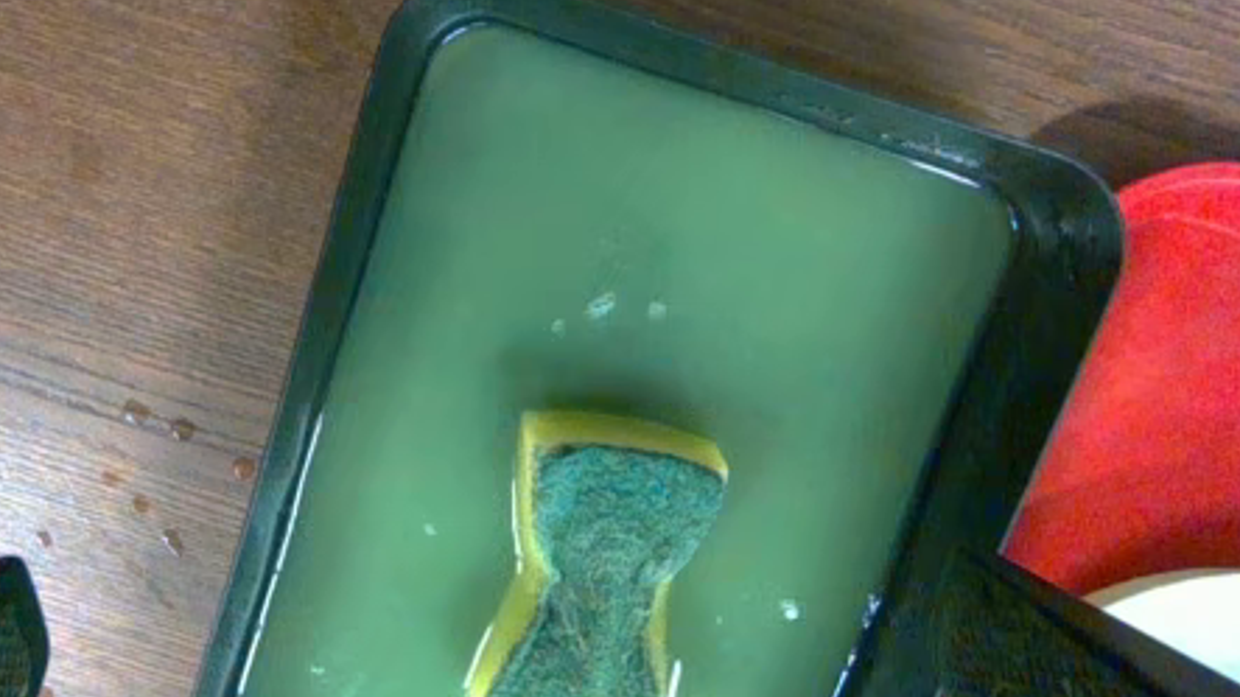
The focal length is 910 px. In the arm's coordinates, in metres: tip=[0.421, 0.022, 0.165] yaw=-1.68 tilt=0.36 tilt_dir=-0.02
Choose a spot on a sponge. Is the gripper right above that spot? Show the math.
Sponge: at (620, 477)
Spot straight below the gripper: (512, 341)
Error right in the picture ≈ 0.030 m
Error up in the picture ≈ -0.031 m
Picture right, in the arm's axes = (cos(yaw), sin(yaw)) = (cos(-1.68), sin(-1.68)) = (-0.109, -0.994)
Picture up, in the arm's axes = (-sin(yaw), cos(yaw)) = (0.994, -0.109)
Move = error right · picture right + error up · picture up = 0.030 · (-0.109, -0.994) + (-0.031) · (0.994, -0.109) = (-0.034, -0.026) m
Target = tip + move = (0.421, 0.022) + (-0.034, -0.026) = (0.387, -0.004) m
Length of the move = √((-0.034)² + (-0.026)²) = 0.043 m
Lined up (within 0.02 m)? 0.043 ≥ 0.02, so no
